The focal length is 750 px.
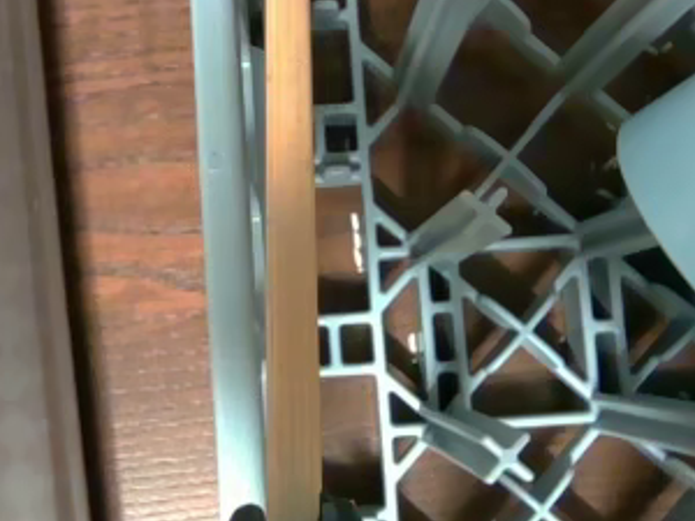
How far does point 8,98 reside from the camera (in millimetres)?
255

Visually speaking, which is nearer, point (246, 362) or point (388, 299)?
point (246, 362)

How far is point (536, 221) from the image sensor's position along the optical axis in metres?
0.25

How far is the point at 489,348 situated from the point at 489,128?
0.241 ft

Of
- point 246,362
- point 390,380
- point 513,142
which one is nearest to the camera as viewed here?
point 246,362

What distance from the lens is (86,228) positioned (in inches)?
9.85

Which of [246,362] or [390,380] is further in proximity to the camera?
[390,380]

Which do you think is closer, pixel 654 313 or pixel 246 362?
pixel 246 362

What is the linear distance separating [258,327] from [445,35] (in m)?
0.09

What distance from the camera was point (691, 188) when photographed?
0.17m

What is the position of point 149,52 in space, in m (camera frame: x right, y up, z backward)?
(-0.069, 0.073, -0.260)

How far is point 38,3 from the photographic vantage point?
25.8 cm

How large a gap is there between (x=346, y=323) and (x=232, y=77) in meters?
0.10

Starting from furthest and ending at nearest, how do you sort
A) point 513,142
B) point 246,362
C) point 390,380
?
point 513,142 → point 390,380 → point 246,362

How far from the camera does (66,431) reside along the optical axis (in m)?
0.24

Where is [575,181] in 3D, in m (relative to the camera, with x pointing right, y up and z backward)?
(0.075, 0.026, -0.258)

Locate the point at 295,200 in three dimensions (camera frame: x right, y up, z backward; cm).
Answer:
(-0.7, 0.7, -9.4)

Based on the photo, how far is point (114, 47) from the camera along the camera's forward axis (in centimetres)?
25.9

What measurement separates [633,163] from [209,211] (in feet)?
0.33

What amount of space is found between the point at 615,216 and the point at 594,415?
0.201 ft

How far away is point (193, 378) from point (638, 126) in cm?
15.3

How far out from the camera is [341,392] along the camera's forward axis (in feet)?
0.81

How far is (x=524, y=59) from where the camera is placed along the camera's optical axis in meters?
0.26
